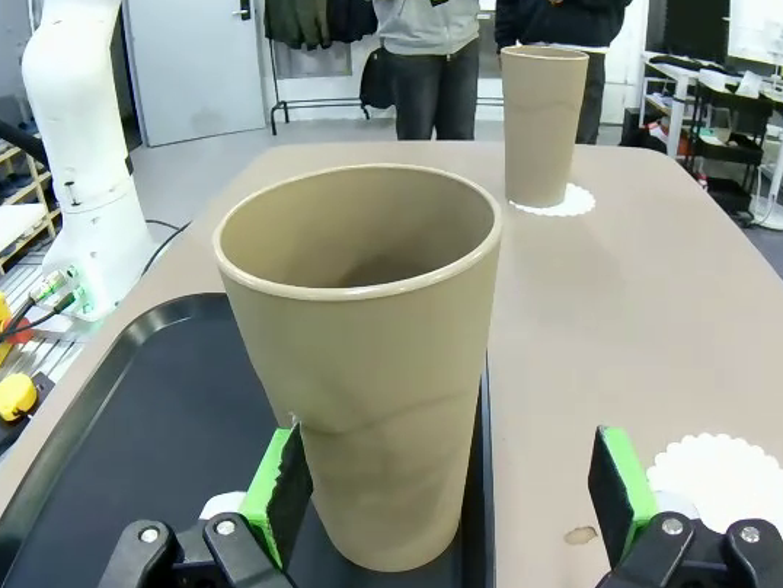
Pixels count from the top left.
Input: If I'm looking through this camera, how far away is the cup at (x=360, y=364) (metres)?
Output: Roughly 0.131 metres.
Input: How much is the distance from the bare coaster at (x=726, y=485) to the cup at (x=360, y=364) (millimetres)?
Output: Roughly 229 millimetres.
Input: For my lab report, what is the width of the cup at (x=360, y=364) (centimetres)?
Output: Roughly 7.1 centimetres.
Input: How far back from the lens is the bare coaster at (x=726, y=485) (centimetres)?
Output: Roughly 24.6 centimetres.
